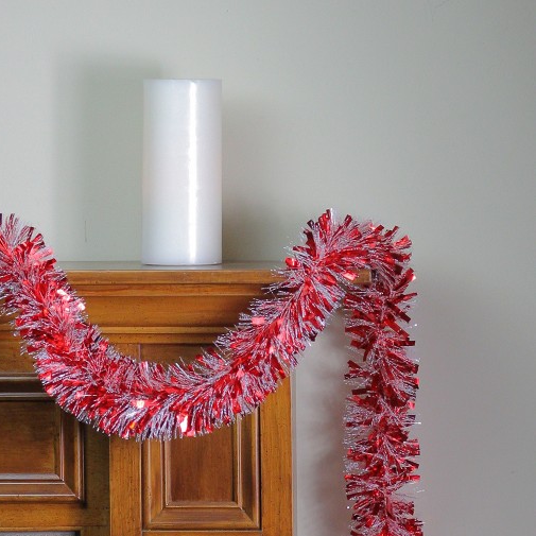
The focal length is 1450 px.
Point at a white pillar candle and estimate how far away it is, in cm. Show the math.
Location: (182, 173)
Edges: (182, 264), (184, 80)
Apparent size = √((184 - 182)² + (264 - 80)²) = 184 px
Actual size ≈ 22.8 cm
Depth = focal length · actual size / apparent size = 1450 · 22.8 / 184 = 179.7 cm
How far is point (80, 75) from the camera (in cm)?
200.4
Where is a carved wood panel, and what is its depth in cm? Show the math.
Location: (202, 471)
Edges: (172, 344), (214, 526)
Apparent size = √((214 - 172)² + (526 - 344)²) = 187 px
Actual size ≈ 22.3 cm
Depth = focal length · actual size / apparent size = 1450 · 22.3 / 187 = 172.9 cm
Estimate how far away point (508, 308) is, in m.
2.00
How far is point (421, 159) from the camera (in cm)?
198.6
